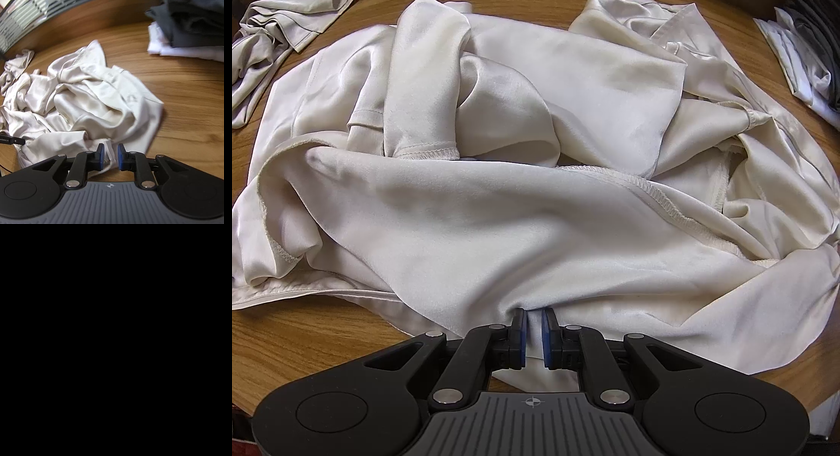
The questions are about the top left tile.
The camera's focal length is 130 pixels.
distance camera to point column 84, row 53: 36.2 centimeters.
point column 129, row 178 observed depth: 19.0 centimeters.
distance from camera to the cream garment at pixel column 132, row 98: 20.8 centimeters.
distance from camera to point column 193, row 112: 19.6 centimeters.
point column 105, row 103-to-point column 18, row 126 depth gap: 8.0 centimeters.
